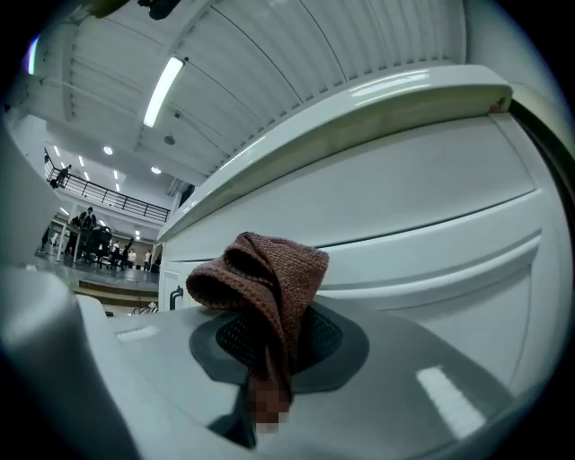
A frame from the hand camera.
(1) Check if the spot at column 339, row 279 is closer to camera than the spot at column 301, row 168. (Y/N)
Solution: Y
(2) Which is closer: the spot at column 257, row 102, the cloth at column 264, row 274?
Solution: The cloth at column 264, row 274
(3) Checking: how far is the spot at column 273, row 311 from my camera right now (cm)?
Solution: ~7.6 centimeters
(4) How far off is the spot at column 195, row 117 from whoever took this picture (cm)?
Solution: ~167.6 centimeters
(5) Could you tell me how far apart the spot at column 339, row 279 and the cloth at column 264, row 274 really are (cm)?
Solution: ~5.7 centimeters
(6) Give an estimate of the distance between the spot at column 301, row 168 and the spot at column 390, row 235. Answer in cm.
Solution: ~12.1 centimeters
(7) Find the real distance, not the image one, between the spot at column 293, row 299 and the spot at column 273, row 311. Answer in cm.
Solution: ~1.5 centimeters
